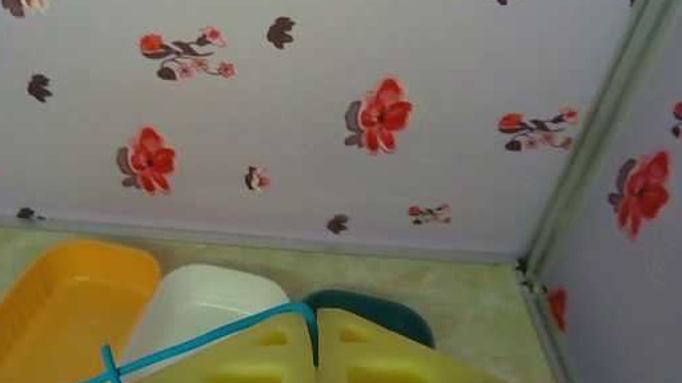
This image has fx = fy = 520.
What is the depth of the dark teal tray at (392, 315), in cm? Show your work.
Actual span ≈ 14.6 cm
Edge pixels: (313, 293), (431, 330)
Apparent span = √((431 − 313)² + (330 − 293)²) = 124 px
Depth = focal length × actual span ÷ apparent span = 520 × 14.6 ÷ 124 = 61.2 cm
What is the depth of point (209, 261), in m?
0.746
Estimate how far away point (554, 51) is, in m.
0.636
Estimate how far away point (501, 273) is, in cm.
77.2
